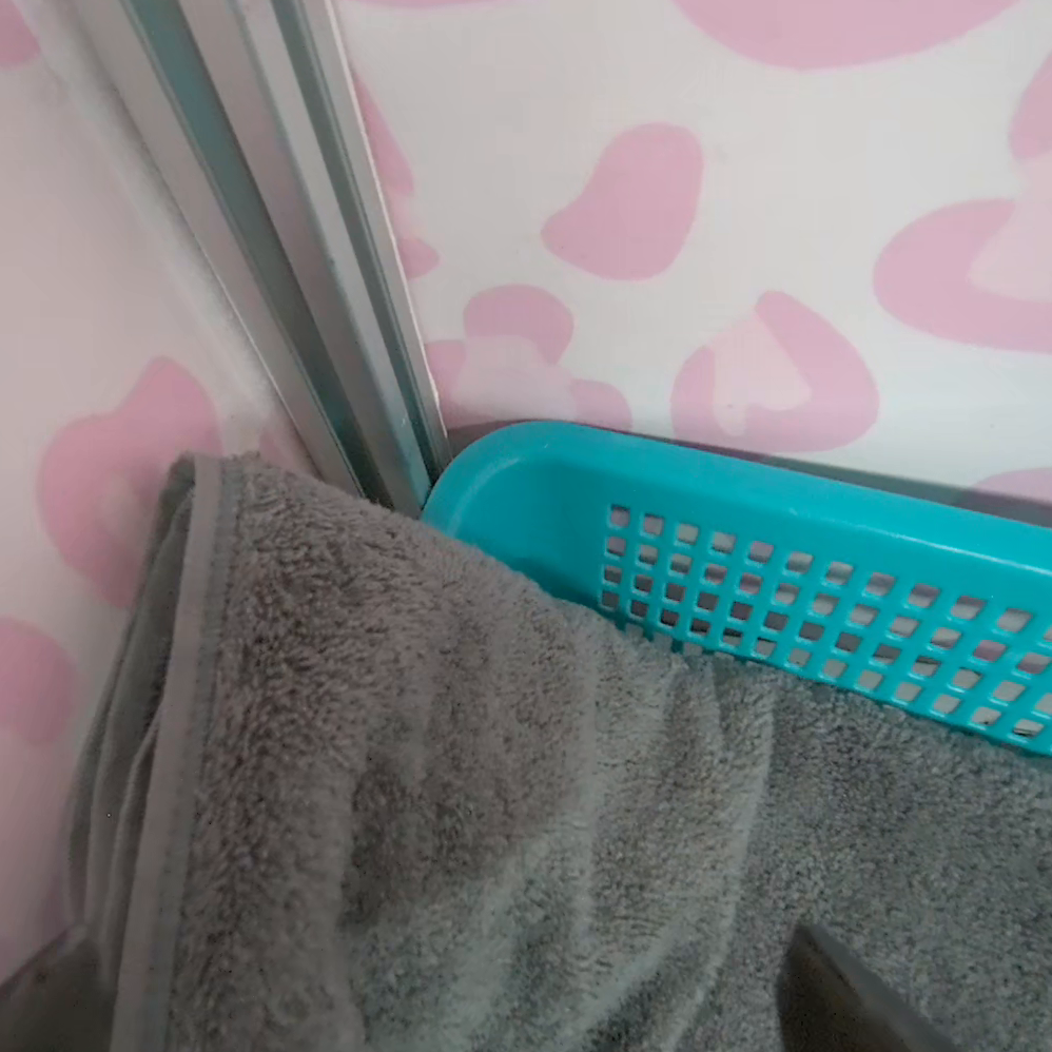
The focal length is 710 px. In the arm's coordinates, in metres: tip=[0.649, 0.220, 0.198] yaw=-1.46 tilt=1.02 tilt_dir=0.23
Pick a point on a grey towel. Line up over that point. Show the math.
Grey towel: pixel (458, 844)
Going straight down, the gripper lands at: (500, 991)
Offset right in the image ≈ -0.006 m
Offset up in the image ≈ 0.027 m
Image right, in the arm's axes = (cos(yaw), sin(yaw)) = (cos(-1.46), sin(-1.46)) = (0.111, -0.994)
Image up, in the arm's axes = (-sin(yaw), cos(yaw)) = (0.994, 0.111)
Move = offset right · image right + offset up · image up = -0.006 · (0.111, -0.994) + 0.027 · (0.994, 0.111) = (0.026, 0.009) m
Target = tip + move = (0.649, 0.220) + (0.026, 0.009) = (0.675, 0.229) m
Distance to move = √(0.026² + 0.009²) = 0.028 m
Lined up before the move (within 0.02 m)? 0.028 ≥ 0.02, so no
